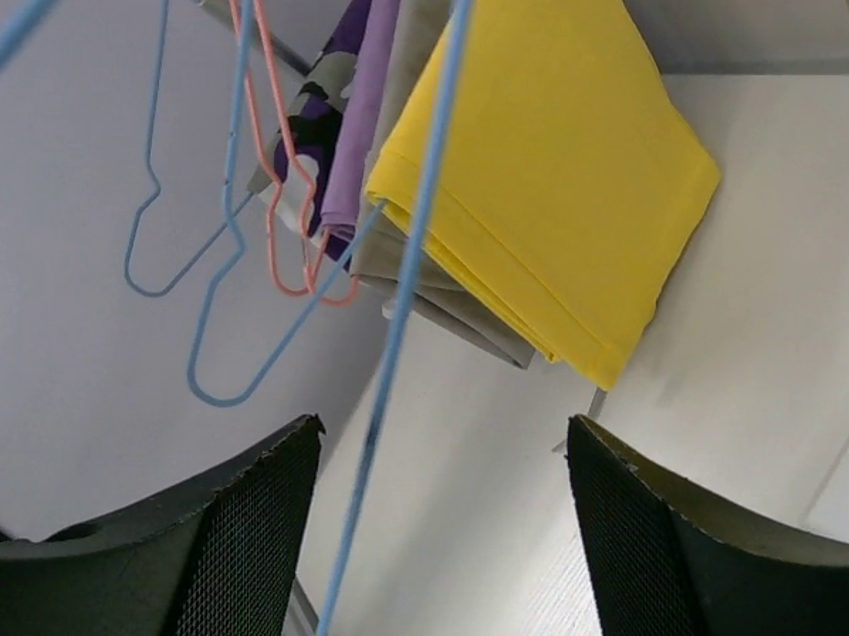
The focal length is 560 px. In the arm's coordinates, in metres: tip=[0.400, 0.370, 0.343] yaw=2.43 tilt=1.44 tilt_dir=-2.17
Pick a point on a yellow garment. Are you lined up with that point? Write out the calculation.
Yellow garment: pixel (554, 186)
Going straight down, the gripper lands at: (768, 561)
Error right in the image ≈ -0.026 m
Error up in the image ≈ 0.213 m
Image right, in the arm's axes = (cos(yaw), sin(yaw)) = (cos(2.43), sin(2.43)) = (-0.757, 0.653)
Image up, in the arm's axes = (-sin(yaw), cos(yaw)) = (-0.653, -0.757)
Move = error right × image right + error up × image up = -0.026 × (-0.757, 0.653) + 0.213 × (-0.653, -0.757) = (-0.119, -0.178) m
Goal = tip + move = (0.400, 0.370) + (-0.119, -0.178) = (0.281, 0.192) m
Distance to move = √((-0.119)² + (-0.178)²) = 0.214 m
Lined up (within 0.02 m)? 0.214 ≥ 0.02, so no
